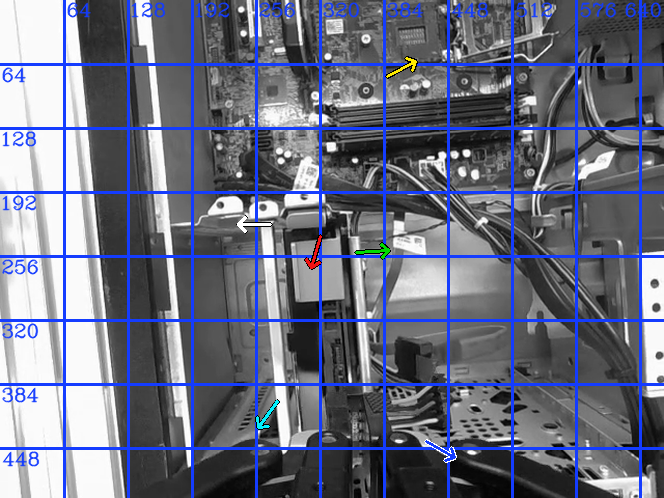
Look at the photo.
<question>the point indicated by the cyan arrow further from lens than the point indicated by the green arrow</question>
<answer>no</answer>
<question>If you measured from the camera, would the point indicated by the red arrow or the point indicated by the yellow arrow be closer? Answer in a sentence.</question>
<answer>That's the point indicated by the red arrow.</answer>
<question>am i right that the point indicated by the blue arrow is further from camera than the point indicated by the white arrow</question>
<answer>no</answer>
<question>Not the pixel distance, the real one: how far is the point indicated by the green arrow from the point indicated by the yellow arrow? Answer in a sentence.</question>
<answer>The distance is about 14.7 centimetres.</answer>
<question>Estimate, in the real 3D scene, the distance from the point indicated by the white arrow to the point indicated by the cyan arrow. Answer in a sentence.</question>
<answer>It's about 11.3 centimetres.</answer>
